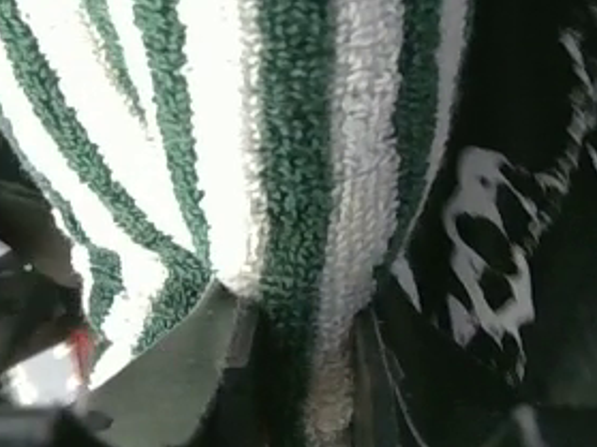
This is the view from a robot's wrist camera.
The point at column 56, row 144 is it farther from camera than the point at column 249, row 82? True or false? Answer: True
How far is the point at column 195, row 5 from where the picture was taken? Measure in cm. Digits only. Answer: 10.2
what depth is the point at column 146, row 178 at
Measure in cm. Digits only. Answer: 12.9
Looking from the camera, how much further away is the point at column 508, row 31 than the point at column 486, row 394? Measure in cm. Digits only. Answer: 5.3
How far off is the point at column 249, row 82 from the point at column 56, row 144? Measure in cm. Digits only. Answer: 4.5
